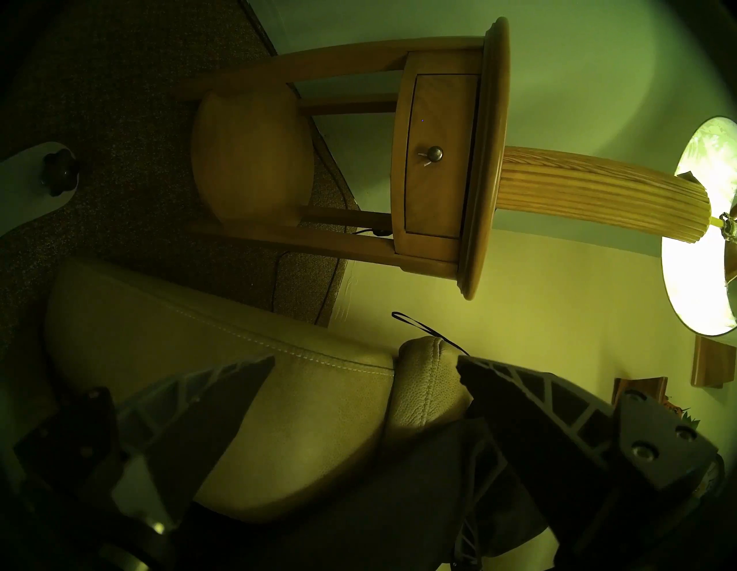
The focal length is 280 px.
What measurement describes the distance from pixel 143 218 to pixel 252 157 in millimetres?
263

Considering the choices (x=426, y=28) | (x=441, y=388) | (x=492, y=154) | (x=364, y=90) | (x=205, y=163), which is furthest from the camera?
(x=364, y=90)

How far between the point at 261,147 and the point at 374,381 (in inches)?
24.48

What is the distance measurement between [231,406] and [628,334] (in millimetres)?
1531

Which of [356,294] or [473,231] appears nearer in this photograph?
[473,231]

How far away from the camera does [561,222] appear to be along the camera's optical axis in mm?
1137

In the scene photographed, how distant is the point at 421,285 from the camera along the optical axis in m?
1.36

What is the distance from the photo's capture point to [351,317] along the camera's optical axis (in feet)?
4.57

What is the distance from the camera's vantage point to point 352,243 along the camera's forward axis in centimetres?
47.3

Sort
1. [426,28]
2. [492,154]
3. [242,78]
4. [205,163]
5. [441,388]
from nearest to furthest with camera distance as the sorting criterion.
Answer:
[441,388], [492,154], [242,78], [205,163], [426,28]

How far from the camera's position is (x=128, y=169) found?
457 millimetres

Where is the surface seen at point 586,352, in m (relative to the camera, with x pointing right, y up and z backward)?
(0.933, -0.291, -1.075)

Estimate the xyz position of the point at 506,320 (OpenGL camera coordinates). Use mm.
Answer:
(621, -163, -1206)

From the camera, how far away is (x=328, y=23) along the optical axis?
23.56 inches

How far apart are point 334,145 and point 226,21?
1.862ft

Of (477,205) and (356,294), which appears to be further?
(356,294)

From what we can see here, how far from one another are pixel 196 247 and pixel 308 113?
46.0 cm

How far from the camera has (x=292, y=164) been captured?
0.74m

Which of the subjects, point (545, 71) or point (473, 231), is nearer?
point (473, 231)

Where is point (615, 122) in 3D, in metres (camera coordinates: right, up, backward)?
(0.672, 0.434, -0.600)

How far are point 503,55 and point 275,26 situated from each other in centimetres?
68.8

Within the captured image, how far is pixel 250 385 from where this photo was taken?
0.10m

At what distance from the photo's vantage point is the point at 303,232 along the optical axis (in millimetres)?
510
